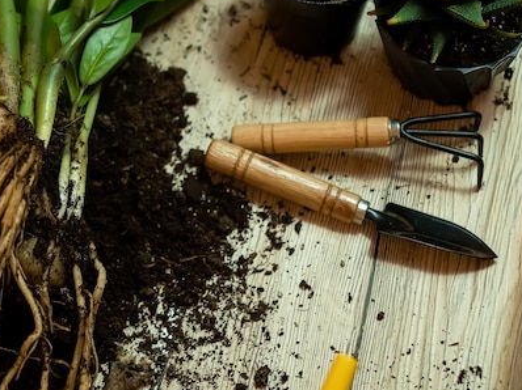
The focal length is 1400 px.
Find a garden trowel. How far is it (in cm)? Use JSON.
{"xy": [339, 200], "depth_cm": 87.0}
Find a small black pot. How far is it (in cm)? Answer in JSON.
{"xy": [306, 12], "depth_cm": 88.8}
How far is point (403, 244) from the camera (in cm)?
87.8
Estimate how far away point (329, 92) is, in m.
0.933
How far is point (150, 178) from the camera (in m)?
0.901
